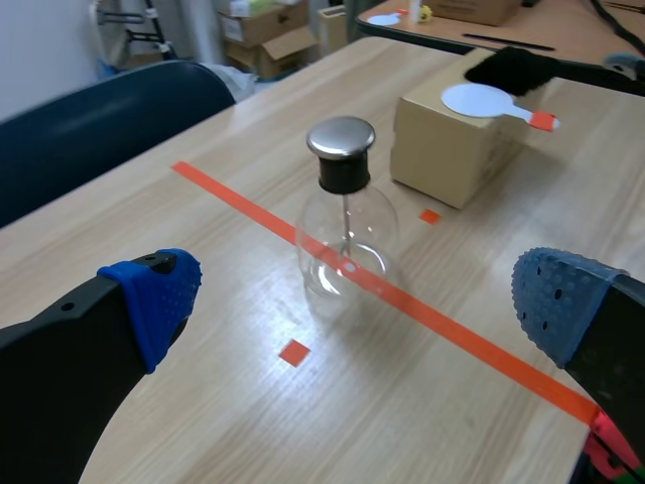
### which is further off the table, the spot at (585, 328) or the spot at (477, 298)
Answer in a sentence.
Of the spot at (585, 328) and the spot at (477, 298), the spot at (585, 328) is higher.

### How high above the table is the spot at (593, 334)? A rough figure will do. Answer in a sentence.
Measured up from the table, the spot at (593, 334) is at 230 mm.

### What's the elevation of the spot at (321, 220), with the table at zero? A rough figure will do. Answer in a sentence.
Relative to the table, the height of the spot at (321, 220) is 85 mm.

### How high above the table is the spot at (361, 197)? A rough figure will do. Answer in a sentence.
The spot at (361, 197) is 104 mm above the table.

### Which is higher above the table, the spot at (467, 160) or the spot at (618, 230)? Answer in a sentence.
The one that's higher is the spot at (467, 160).

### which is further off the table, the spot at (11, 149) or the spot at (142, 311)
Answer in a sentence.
Of the spot at (11, 149) and the spot at (142, 311), the spot at (142, 311) is higher.

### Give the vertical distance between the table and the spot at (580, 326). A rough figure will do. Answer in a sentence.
Measured up from the table, the spot at (580, 326) is at 229 mm.

